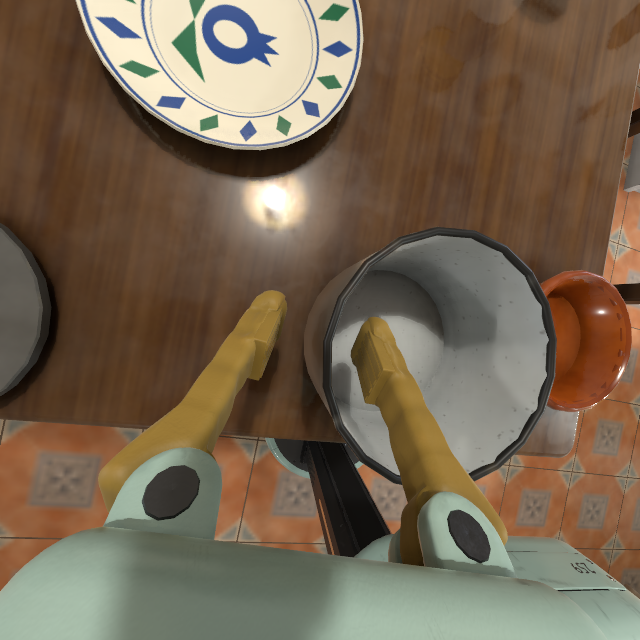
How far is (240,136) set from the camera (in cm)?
16.8

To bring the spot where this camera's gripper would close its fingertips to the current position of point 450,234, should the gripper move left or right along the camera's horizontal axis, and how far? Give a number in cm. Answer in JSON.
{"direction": "right", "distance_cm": 6.6}

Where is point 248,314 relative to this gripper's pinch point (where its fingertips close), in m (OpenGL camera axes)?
(-0.032, 0.007, 0.026)

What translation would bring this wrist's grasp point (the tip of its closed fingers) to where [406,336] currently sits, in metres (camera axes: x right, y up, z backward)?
(0.075, -0.010, -0.078)

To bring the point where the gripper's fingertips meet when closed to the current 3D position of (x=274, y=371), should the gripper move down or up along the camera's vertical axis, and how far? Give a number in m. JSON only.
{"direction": "down", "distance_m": 0.036}

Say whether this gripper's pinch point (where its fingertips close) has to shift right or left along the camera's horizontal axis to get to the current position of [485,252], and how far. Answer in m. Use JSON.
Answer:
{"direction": "right", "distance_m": 0.093}

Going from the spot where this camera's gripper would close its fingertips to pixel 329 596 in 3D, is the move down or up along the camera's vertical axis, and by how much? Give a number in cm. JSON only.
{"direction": "down", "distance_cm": 3.2}

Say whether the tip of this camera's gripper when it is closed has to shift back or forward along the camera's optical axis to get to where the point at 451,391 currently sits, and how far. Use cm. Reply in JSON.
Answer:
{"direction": "forward", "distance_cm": 6.4}

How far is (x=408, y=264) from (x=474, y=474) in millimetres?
143

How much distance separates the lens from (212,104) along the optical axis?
0.569 ft

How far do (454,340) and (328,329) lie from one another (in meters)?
0.151

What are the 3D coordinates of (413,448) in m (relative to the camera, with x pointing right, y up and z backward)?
(0.030, -0.041, -0.079)

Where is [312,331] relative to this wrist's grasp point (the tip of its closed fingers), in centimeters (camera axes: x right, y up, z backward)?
(-0.5, -0.2, -2.0)

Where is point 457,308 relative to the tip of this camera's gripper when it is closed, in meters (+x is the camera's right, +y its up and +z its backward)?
(0.113, 0.014, -0.066)

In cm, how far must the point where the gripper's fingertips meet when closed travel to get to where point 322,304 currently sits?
2.2

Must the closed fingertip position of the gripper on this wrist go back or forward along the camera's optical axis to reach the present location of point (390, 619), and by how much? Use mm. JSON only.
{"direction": "back", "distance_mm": 103}

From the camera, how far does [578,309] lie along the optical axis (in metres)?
0.243

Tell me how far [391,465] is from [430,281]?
0.472ft

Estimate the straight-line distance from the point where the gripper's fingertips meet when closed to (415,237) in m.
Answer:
0.067

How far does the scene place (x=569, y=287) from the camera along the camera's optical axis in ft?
0.744
